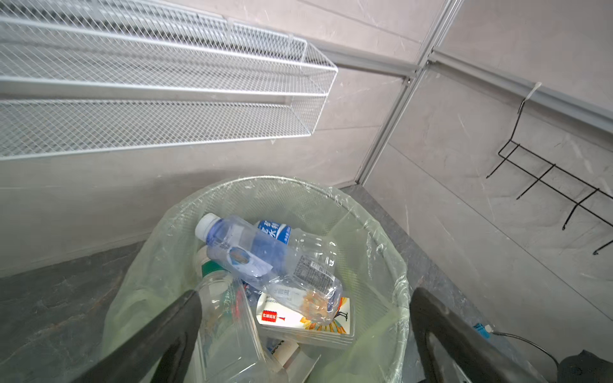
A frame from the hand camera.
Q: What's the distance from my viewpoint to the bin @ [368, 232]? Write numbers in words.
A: two hundred ninety-one millimetres
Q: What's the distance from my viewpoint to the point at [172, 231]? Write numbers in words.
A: two hundred fourteen millimetres
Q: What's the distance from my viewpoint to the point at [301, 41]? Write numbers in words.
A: four hundred three millimetres
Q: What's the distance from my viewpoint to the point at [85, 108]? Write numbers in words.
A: two hundred ninety-four millimetres
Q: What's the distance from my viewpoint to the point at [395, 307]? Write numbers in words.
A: two hundred twenty-eight millimetres
